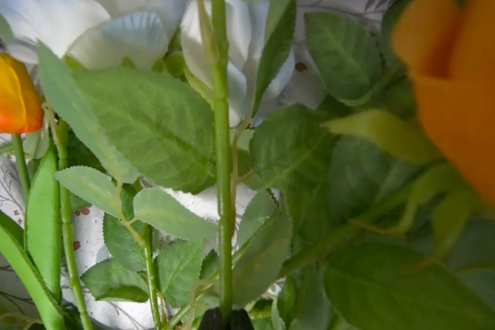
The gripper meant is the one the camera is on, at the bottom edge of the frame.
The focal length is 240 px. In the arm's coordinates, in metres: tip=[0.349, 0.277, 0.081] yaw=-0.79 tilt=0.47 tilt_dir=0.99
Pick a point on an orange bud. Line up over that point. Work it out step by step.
Orange bud: at (4, 104)
Going straight down, the gripper lands at: (230, 321)
Gap right in the image ≈ -0.131 m
Gap up in the image ≈ 0.091 m
Image right, in the arm's axes = (cos(yaw), sin(yaw)) = (cos(-0.79), sin(-0.79)) = (0.704, -0.710)
Image up, in the arm's axes = (-sin(yaw), cos(yaw)) = (0.710, 0.704)
Move = gap right × image right + gap up × image up = -0.131 × (0.704, -0.710) + 0.091 × (0.710, 0.704) = (-0.028, 0.157) m
Target = tip + move = (0.349, 0.277) + (-0.028, 0.157) = (0.321, 0.434) m
Length of the move = √((-0.028)² + 0.157²) = 0.159 m
Already lined up (within 0.02 m)? 0.159 ≥ 0.02, so no
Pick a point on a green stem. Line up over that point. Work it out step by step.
Green stem: at (60, 130)
Going straight down, the gripper lands at: (230, 321)
Gap right in the image ≈ -0.105 m
Gap up in the image ≈ 0.079 m
Image right, in the arm's axes = (cos(yaw), sin(yaw)) = (cos(-0.79), sin(-0.79)) = (0.704, -0.710)
Image up, in the arm's axes = (-sin(yaw), cos(yaw)) = (0.710, 0.704)
Move = gap right × image right + gap up × image up = -0.105 × (0.704, -0.710) + 0.079 × (0.710, 0.704) = (-0.018, 0.130) m
Target = tip + move = (0.349, 0.277) + (-0.018, 0.130) = (0.331, 0.407) m
Length of the move = √((-0.018)² + 0.130²) = 0.131 m
Already lined up (within 0.02 m)? 0.131 ≥ 0.02, so no
